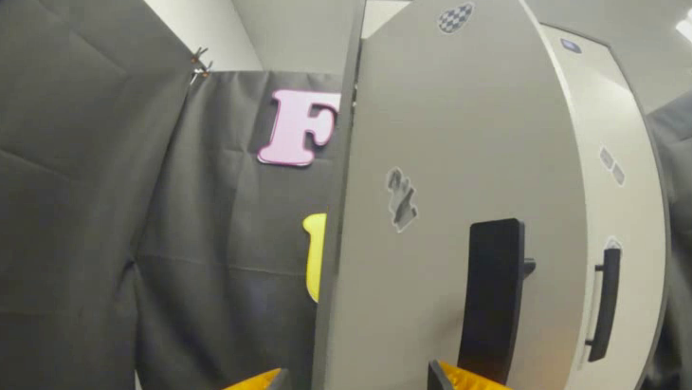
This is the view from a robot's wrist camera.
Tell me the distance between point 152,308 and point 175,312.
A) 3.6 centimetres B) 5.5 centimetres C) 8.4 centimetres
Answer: C
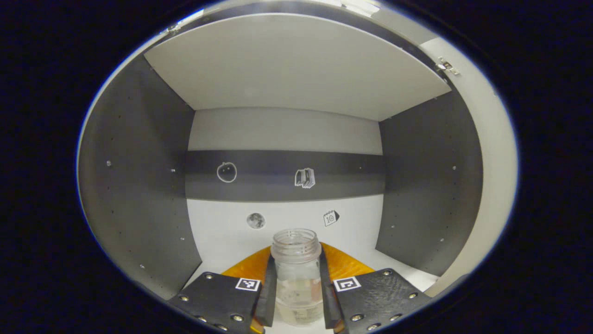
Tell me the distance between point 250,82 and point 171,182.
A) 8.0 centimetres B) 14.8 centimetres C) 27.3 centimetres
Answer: C
